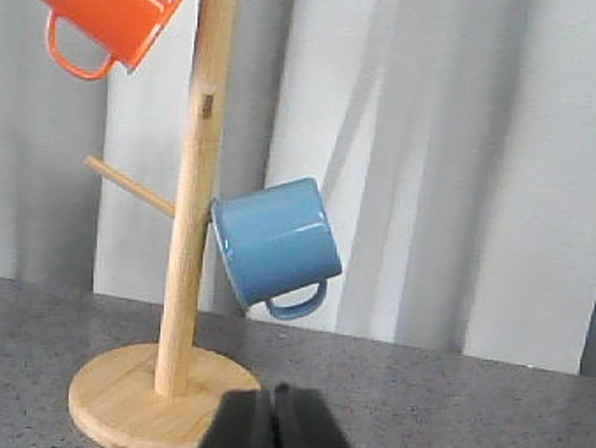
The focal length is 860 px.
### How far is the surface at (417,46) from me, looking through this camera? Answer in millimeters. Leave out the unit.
635

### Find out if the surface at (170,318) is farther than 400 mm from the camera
yes

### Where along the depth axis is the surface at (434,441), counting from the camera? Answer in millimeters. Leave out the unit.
588

